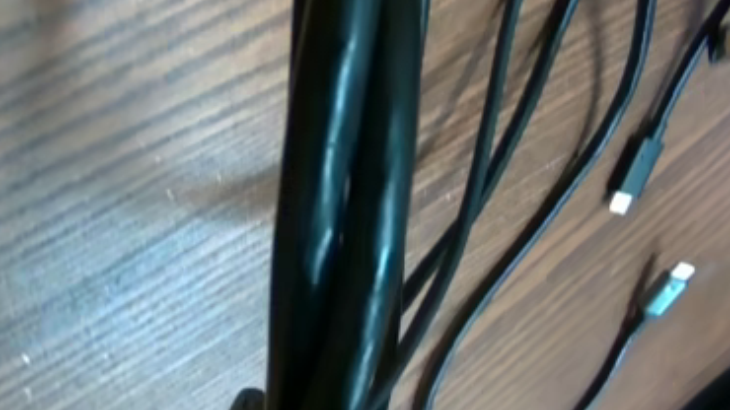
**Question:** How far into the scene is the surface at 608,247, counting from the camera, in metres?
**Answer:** 0.273 m

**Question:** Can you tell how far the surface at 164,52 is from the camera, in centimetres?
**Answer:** 13.6 cm

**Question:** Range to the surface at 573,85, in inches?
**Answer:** 8.5 in

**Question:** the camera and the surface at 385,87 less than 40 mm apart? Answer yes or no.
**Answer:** no

